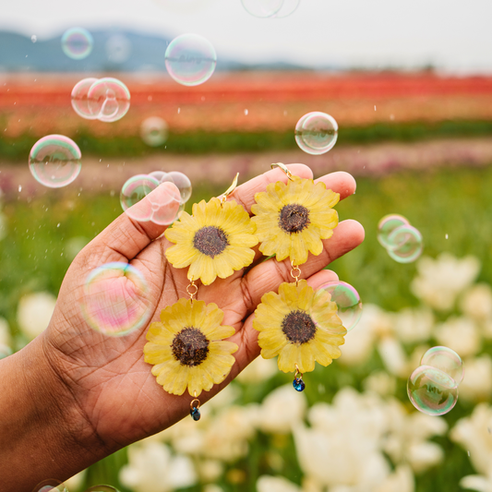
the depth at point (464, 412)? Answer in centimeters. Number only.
38.5

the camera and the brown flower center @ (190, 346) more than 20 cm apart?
Yes.

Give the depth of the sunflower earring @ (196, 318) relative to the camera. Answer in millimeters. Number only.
346

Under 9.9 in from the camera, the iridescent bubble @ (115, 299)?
No.

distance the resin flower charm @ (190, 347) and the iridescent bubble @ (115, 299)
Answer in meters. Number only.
0.042

